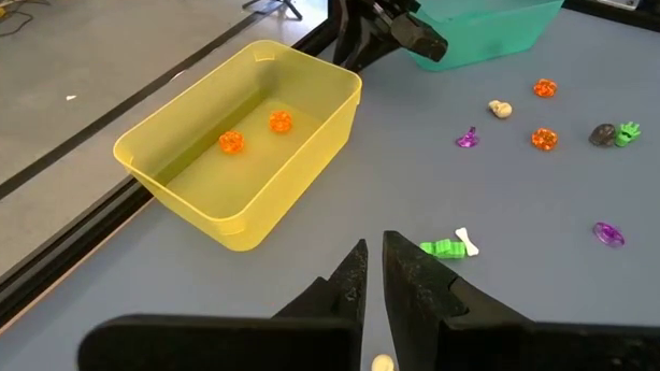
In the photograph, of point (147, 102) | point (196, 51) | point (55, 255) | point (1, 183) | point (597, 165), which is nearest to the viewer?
point (55, 255)

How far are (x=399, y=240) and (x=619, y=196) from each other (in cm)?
33.3

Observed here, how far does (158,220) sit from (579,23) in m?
0.602

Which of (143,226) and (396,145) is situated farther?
(396,145)

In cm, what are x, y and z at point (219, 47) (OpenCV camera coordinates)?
(-61.8, -77.2, 195.9)

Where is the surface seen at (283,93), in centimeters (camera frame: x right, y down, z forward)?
(-5.1, -10.1, 38.3)

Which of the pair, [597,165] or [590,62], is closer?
[597,165]

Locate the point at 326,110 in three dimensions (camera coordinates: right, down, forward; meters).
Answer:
(-0.004, -0.078, 0.362)

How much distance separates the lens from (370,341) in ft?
0.802

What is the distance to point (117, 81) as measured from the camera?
176.4 centimetres

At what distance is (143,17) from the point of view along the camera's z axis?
2.155 metres

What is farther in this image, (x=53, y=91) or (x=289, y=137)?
(x=53, y=91)

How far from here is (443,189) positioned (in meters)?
0.324

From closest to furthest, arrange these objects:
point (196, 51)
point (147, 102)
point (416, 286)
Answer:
1. point (416, 286)
2. point (147, 102)
3. point (196, 51)

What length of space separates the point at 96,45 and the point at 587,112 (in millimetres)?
2356

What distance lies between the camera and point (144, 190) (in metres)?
0.311

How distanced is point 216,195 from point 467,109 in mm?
283

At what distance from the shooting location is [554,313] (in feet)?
0.838

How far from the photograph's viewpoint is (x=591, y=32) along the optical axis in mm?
479

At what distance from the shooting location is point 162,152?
1.001ft

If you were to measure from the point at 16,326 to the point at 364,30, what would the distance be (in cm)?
39.7

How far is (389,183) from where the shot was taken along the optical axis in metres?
0.328

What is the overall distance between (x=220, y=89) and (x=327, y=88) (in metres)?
0.102
